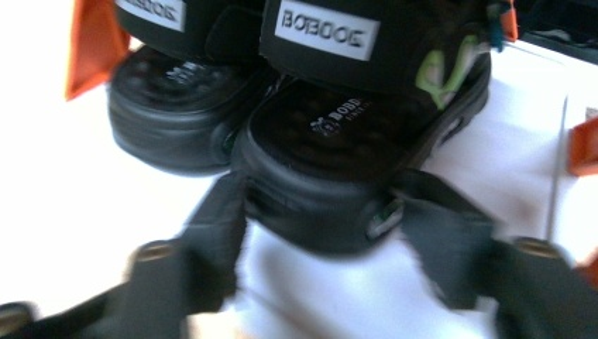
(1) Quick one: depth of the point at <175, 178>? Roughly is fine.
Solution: 14 centimeters
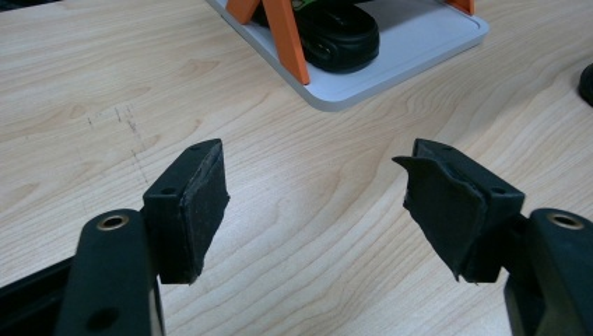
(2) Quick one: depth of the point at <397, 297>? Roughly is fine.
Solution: 17 centimeters
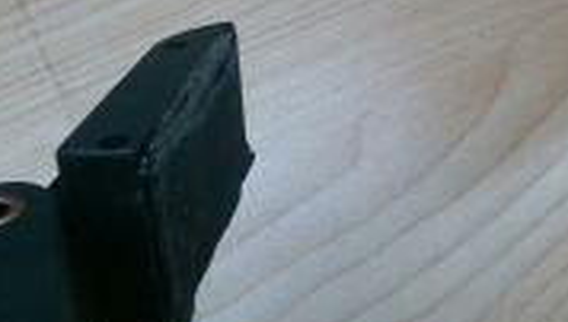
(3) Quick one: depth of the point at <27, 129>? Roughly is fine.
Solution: 20 centimeters
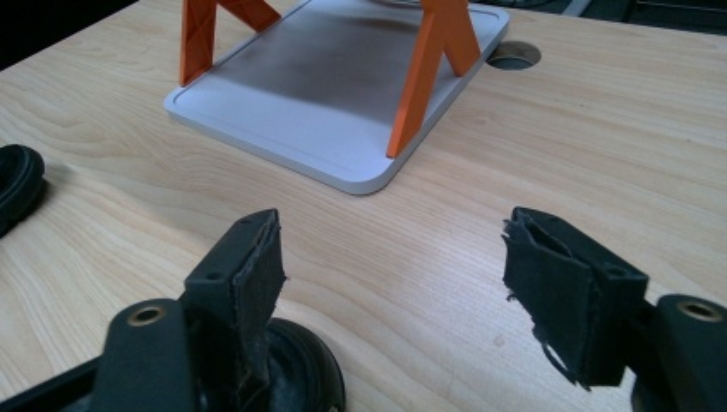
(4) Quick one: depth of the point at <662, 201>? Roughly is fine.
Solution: 22 centimeters
